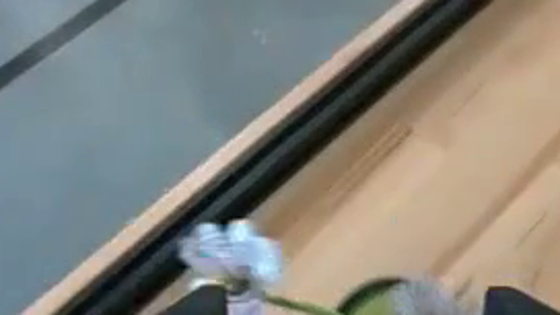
What's nearer the camera in this picture, the spot at pixel <268, 56> or the spot at pixel <423, 11>? Answer in a sentence.
Looking at the spot at pixel <268, 56> and the spot at pixel <423, 11>, what sits nearer the lens is the spot at pixel <423, 11>.
If you stretched a string from the spot at pixel <178, 56> straight to the spot at pixel <423, 11>, how long would it be in meters? Answer in a sentence.
The vector from the spot at pixel <178, 56> to the spot at pixel <423, 11> has a length of 1.37 metres.
Given the spot at pixel <36, 1> and the spot at pixel <425, 196>, return the one closer to the camera. Answer in a sentence.
Comparing how far the spot at pixel <36, 1> and the spot at pixel <425, 196> are from the camera, the nearer is the spot at pixel <425, 196>.
Which is closest to the camera between the spot at pixel <178, 56> and the spot at pixel <336, 217>? Answer in a sentence.
In the depth comparison of the spot at pixel <178, 56> and the spot at pixel <336, 217>, the closer one is the spot at pixel <336, 217>.
Would you say the spot at pixel <243, 64> sits under 0.7 metres away from the camera? (Y/N)
N
